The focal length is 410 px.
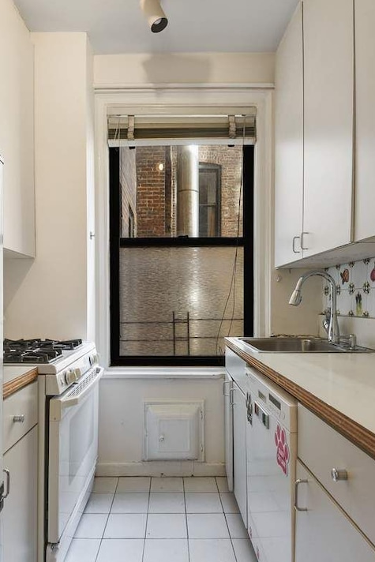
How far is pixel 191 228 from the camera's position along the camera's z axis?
2.72 metres

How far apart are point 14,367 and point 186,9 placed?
1.92 metres

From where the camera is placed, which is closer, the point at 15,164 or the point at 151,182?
the point at 15,164

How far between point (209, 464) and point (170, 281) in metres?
1.19

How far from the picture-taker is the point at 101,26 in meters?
2.29

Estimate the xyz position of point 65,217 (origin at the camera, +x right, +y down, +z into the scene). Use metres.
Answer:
(-0.69, -0.35, 2.30)

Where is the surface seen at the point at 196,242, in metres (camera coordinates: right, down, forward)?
(0.06, -0.24, 2.71)

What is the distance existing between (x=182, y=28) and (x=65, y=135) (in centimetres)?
85

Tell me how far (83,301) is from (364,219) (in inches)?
59.3

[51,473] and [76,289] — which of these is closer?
[51,473]

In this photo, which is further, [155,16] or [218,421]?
[218,421]

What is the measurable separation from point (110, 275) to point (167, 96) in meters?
1.16

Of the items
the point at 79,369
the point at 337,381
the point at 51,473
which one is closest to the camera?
the point at 337,381

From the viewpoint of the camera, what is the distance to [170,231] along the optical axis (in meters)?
2.72

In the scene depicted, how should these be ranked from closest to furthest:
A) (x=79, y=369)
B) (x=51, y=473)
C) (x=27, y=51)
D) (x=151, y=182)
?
(x=51, y=473) < (x=79, y=369) < (x=27, y=51) < (x=151, y=182)

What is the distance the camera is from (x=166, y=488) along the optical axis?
7.70 feet

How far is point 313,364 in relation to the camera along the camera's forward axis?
148 centimetres

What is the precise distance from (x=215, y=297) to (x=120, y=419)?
1.00 metres

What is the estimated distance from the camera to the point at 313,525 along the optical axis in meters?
0.97

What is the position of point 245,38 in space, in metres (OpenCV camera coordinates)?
(0.33, -1.36, 2.43)

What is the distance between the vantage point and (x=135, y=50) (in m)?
2.51

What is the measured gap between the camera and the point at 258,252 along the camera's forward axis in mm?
2633

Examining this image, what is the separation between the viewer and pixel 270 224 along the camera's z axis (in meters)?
2.59
